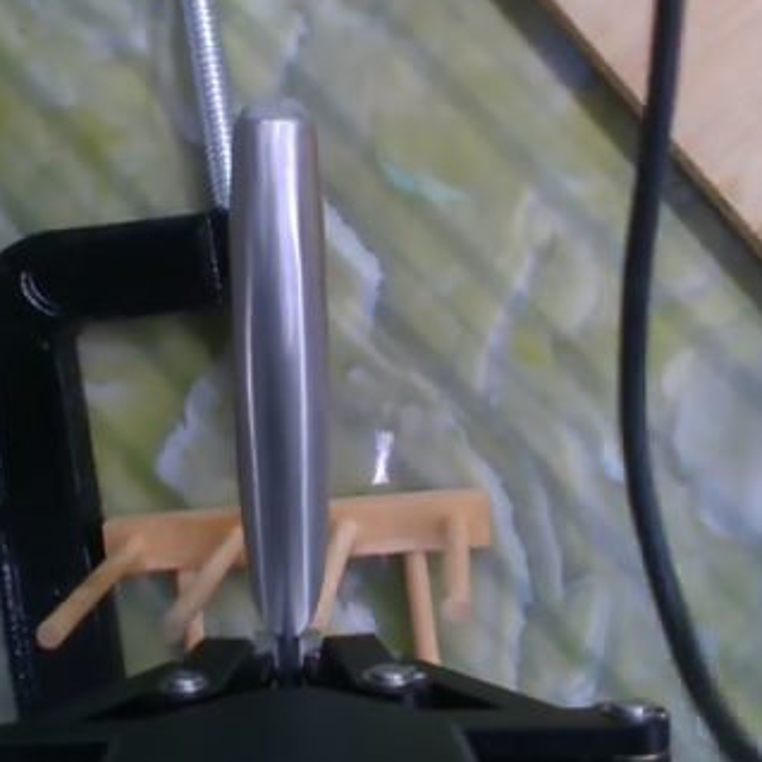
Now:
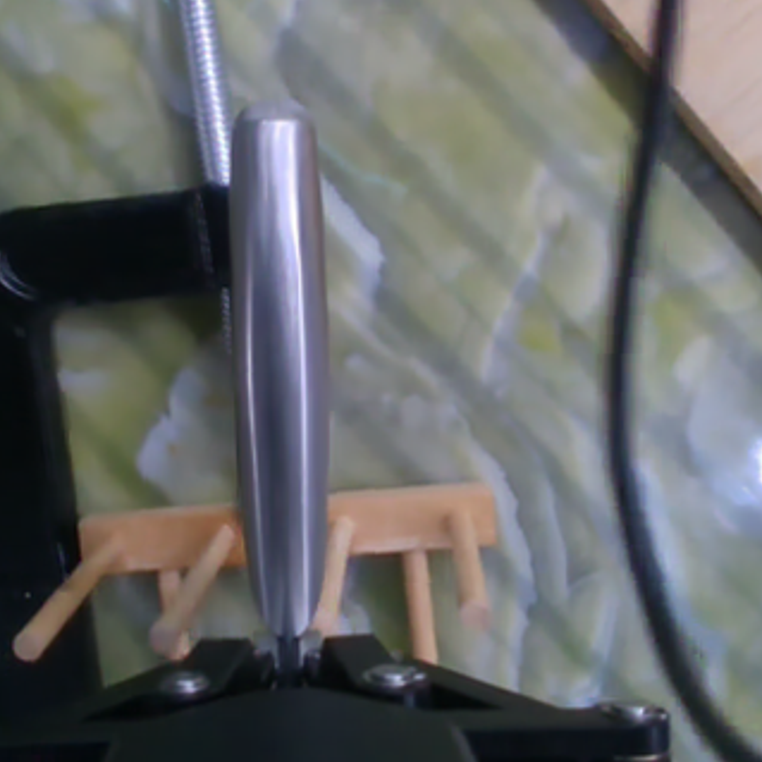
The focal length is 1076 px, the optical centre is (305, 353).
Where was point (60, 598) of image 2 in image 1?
[81, 594]
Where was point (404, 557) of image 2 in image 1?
[406, 559]
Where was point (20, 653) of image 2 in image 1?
[39, 642]
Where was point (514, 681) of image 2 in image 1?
[513, 680]
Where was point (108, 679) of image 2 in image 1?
[129, 672]
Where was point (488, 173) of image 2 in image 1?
[480, 195]
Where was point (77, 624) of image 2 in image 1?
[102, 620]
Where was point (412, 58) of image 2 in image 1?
[407, 88]
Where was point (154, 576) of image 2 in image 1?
[172, 576]
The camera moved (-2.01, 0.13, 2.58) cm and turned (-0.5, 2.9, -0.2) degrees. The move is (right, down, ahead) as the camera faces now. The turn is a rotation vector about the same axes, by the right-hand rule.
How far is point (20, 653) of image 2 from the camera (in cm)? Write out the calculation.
Same point in image 1: (39, 642)
Lens distortion: small
With the camera's turn undone = (39, 642) rotated by (0.5, -2.9, 0.2) degrees = (-20, 635)
Parallax in x = -20 - 20 = -40 px
Pixels from centre = -20 - 305 = -325 px
Depth = (focal length × move right - pixels from centre × move ahead) / parallax = (1076 × (-2.01) - (-325) × 2.58) / (-40) = (-2162.76 - (-838.5)) / (-40) = -1324.26 / (-40) = 33.1 cm
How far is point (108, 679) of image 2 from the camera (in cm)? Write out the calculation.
Same point in image 1: (129, 672)
Lens distortion: small
With the camera's turn undone = (129, 672) rotated by (0.5, -2.9, 0.2) degrees = (72, 664)
Parallax in x = 72 - 108 = -36 px
Pixels from centre = 72 - 305 = -233 px
Depth = (focal length × move right - pixels from centre × move ahead) / parallax = (1076 × (-2.01) - (-233) × 2.58) / (-36) = (-2162.76 - (-601.14)) / (-36) = -1561.62 / (-36) = 43.4 cm
